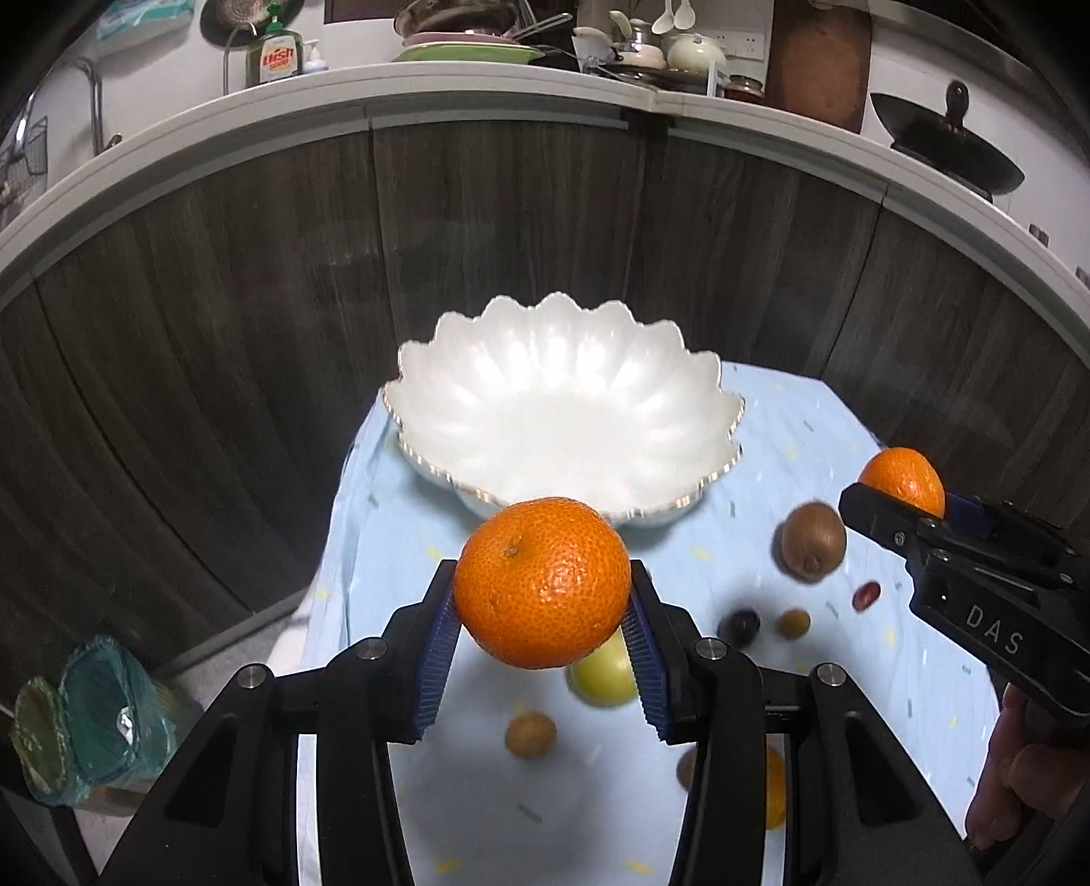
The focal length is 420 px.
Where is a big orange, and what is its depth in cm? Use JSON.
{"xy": [543, 576], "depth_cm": 8.9}
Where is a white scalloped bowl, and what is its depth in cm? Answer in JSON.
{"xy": [596, 407], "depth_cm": 38.9}
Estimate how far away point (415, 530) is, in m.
0.29
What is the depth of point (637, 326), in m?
0.40
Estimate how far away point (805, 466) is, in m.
0.35
